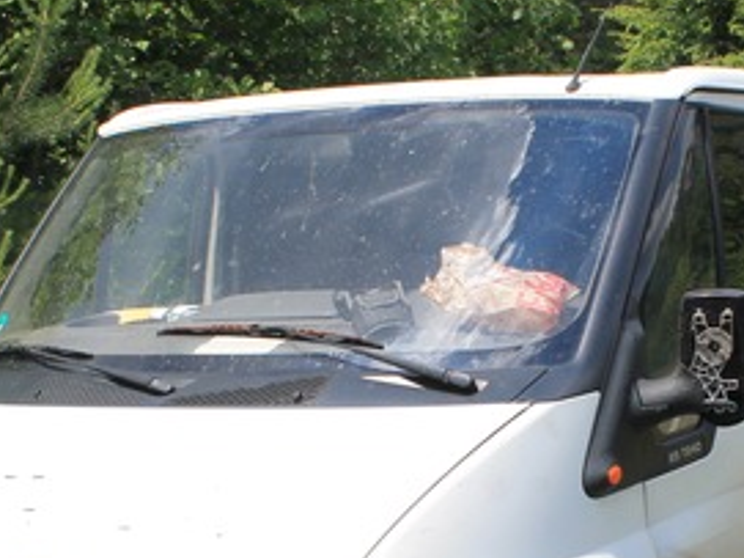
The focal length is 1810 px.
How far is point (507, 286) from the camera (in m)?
4.273
